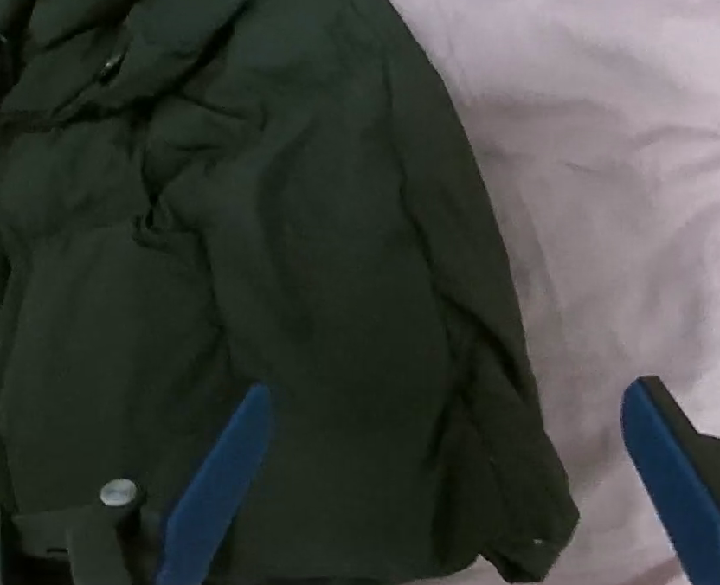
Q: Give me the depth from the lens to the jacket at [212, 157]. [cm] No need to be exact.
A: 22 cm
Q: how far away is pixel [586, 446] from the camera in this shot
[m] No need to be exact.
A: 0.21 m
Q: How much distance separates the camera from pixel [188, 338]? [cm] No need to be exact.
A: 21 cm
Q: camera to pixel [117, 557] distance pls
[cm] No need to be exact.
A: 6 cm
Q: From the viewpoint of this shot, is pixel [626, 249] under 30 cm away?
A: yes
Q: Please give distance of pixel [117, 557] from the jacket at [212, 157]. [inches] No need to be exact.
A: 7 in
